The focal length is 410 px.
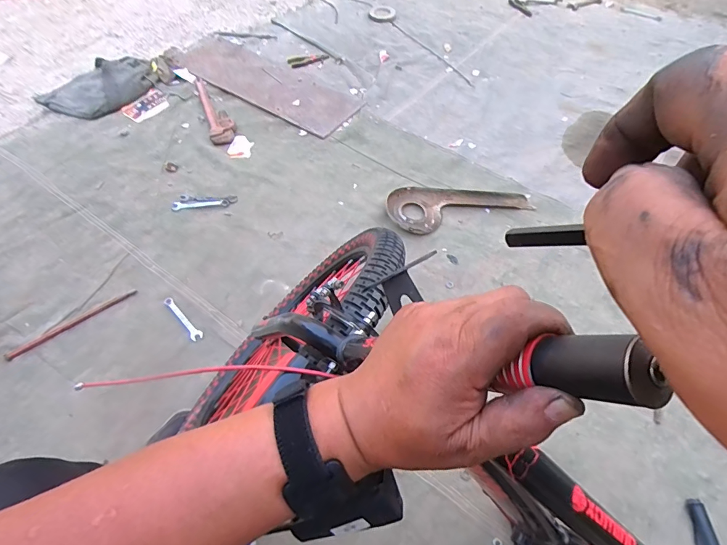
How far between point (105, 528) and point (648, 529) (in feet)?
2.99

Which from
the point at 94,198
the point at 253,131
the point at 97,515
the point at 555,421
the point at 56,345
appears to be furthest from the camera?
the point at 253,131

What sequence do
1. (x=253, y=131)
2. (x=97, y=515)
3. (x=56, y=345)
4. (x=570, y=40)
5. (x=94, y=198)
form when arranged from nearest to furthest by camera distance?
(x=97, y=515), (x=56, y=345), (x=94, y=198), (x=253, y=131), (x=570, y=40)

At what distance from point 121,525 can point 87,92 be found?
1.52 m

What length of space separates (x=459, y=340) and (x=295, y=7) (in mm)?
1899

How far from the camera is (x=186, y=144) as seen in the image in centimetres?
123.3

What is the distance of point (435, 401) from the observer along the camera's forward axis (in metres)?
0.20

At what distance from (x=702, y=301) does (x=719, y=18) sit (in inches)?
110.72

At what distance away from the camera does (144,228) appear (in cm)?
110.6

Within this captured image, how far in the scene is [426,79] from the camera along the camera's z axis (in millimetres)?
1498

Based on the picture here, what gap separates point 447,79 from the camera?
1506mm

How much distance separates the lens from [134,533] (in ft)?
0.67

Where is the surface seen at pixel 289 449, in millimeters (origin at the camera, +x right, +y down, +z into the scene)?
(-41, 99, 228)

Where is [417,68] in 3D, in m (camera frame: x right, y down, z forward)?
(0.205, -0.770, 1.538)

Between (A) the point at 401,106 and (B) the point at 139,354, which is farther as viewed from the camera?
(A) the point at 401,106

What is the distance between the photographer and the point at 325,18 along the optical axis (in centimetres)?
165.2

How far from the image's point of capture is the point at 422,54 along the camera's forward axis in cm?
157.7

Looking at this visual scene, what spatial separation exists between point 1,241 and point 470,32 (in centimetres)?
181.3

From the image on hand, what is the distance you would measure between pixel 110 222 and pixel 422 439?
1.18 m

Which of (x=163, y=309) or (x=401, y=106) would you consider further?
(x=401, y=106)

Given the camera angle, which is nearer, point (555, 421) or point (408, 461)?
point (555, 421)

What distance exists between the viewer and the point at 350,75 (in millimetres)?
1478

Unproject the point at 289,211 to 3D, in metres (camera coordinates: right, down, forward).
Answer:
(-0.207, -0.172, 1.143)
